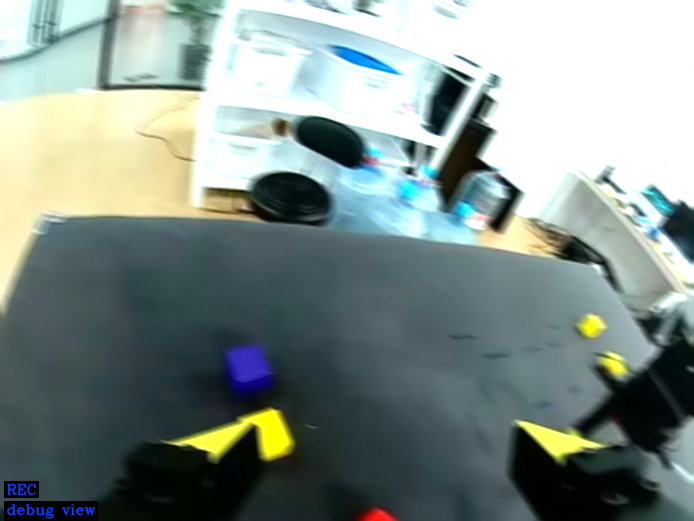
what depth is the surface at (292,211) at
It's about 1176 millimetres away.

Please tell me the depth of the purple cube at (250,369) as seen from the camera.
Close to 259 millimetres.

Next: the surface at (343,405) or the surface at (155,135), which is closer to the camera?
The surface at (343,405).

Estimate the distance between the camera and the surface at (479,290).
488 millimetres from the camera.

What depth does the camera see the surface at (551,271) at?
Close to 632 millimetres.

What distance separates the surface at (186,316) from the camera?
Around 307 millimetres.

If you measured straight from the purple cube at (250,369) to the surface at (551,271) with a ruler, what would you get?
The distance is about 629 millimetres.

